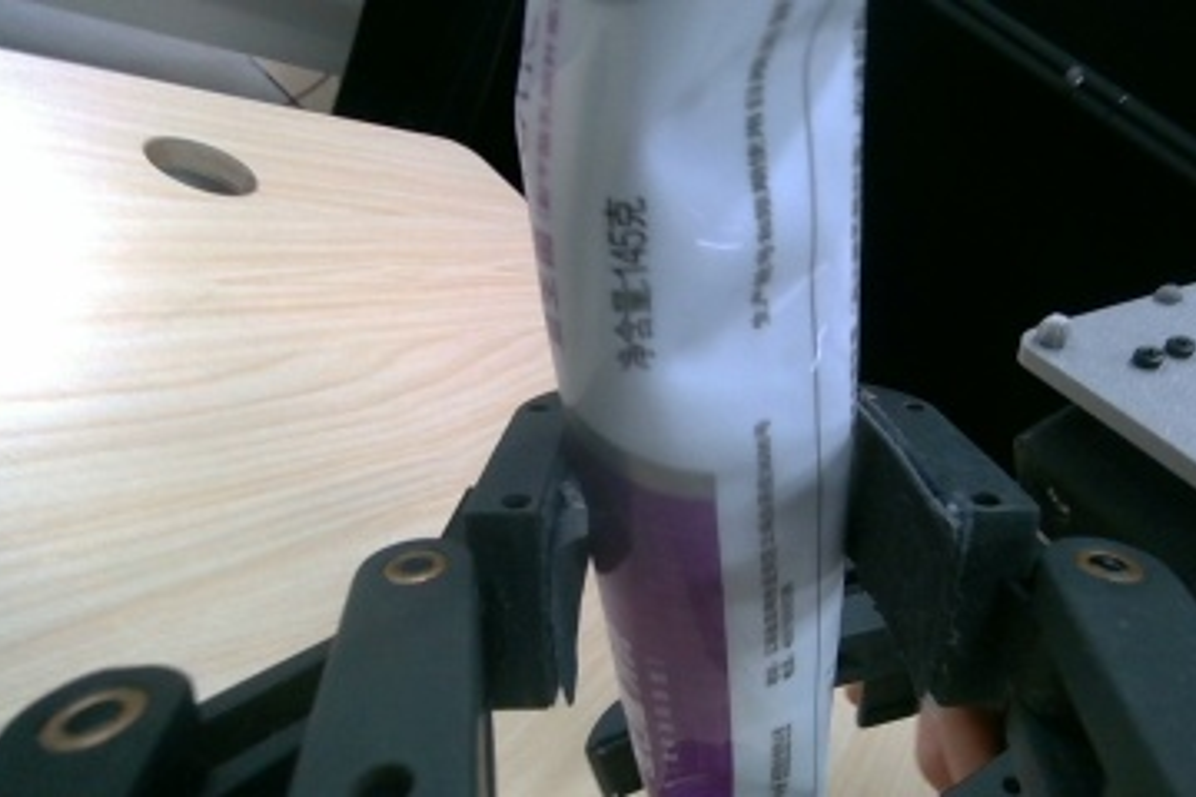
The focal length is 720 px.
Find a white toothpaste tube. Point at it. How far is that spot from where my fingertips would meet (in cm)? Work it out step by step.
Where the fingertips would meet: pixel (713, 446), depth ≈ 11.4 cm
White toothpaste tube: pixel (689, 94), depth ≈ 6.2 cm
Ahead = object depth - fingertip depth = 6.2 - 11.4 = -5.2 cm
Right of the fingertips ≈ -0.6 cm
Down from the fingertips ≈ -3.4 cm
Distance = √(ahead² + right² + down²) = √((-5.2)² + (-0.6)² + (-3.4)²) = 6.2 cm
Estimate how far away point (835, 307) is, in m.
0.08
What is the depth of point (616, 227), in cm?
6.8
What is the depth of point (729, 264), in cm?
7.0
